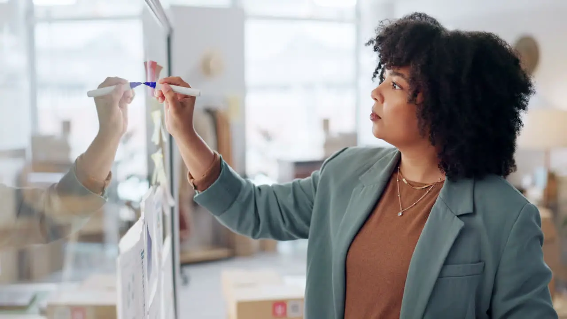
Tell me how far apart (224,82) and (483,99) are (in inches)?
185

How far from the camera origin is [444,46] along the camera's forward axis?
1223mm

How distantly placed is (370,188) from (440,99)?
287 millimetres

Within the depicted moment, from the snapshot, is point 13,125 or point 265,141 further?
point 265,141

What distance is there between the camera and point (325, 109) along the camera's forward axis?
6840 mm

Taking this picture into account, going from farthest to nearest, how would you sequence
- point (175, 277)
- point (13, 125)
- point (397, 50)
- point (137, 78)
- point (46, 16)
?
point (175, 277)
point (397, 50)
point (137, 78)
point (46, 16)
point (13, 125)

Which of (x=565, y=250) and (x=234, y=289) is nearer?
(x=234, y=289)

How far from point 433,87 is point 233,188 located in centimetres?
57

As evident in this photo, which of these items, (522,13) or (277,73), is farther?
(277,73)

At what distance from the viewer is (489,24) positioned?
16.2 ft

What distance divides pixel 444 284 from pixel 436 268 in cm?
4

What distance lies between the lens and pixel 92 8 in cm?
66

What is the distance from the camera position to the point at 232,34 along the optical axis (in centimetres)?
577

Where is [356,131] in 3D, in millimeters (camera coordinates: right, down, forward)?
(997, -376, 6906)

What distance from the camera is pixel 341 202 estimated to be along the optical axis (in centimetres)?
135

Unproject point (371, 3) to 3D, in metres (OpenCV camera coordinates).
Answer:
(1.18, -2.08, 6.79)

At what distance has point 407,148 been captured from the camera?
1.28m

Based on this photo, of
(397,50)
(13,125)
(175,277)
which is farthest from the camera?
(175,277)

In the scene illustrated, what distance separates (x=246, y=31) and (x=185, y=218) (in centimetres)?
249

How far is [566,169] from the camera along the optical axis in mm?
4133

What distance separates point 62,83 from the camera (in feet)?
1.68

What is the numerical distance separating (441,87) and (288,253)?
491 cm

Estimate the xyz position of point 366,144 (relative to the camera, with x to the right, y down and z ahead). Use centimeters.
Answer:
(117, -21, 717)
